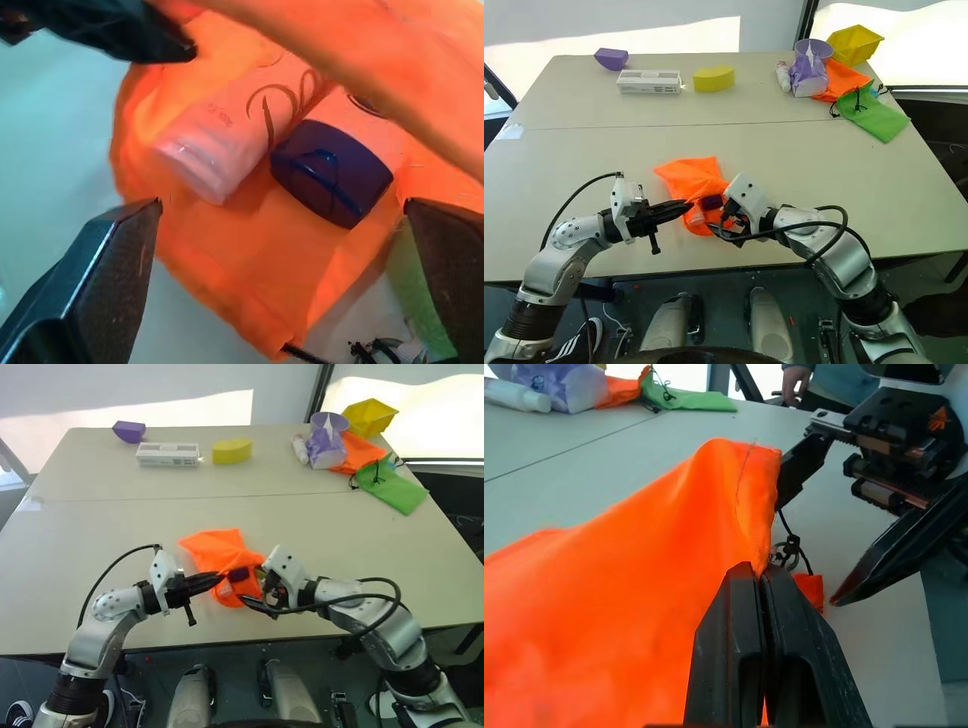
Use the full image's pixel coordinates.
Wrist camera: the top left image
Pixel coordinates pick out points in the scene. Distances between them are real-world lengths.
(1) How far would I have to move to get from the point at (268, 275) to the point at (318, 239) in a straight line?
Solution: 2.7 centimeters
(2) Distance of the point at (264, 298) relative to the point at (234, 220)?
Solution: 3.6 centimeters
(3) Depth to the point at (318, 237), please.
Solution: 15.1 centimeters
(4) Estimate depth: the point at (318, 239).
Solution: 15.0 centimeters
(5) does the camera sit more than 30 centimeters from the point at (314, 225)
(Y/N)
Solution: N
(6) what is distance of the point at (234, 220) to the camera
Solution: 15.5 centimeters
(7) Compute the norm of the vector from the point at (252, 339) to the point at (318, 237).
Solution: 5.0 centimeters
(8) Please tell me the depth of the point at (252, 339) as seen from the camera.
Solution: 12.9 centimeters
